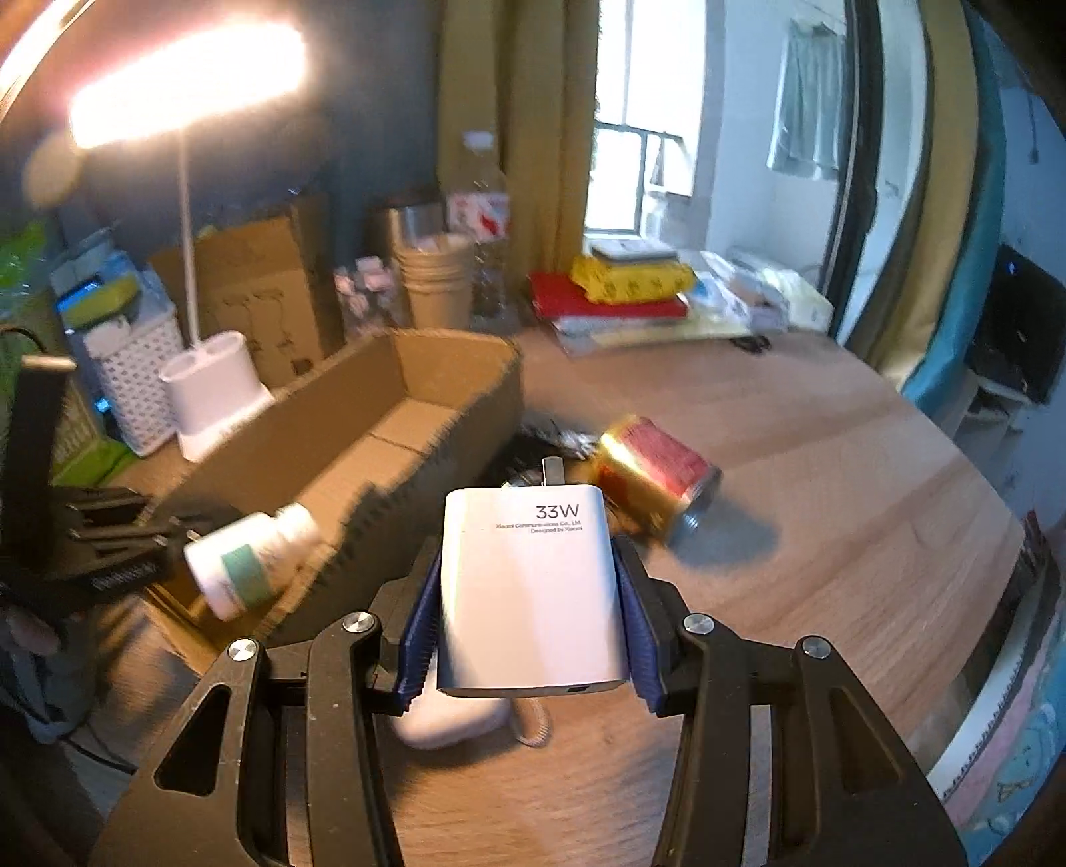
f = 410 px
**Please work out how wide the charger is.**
0.045 m, roughly.

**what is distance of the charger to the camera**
I'd estimate 0.096 m.

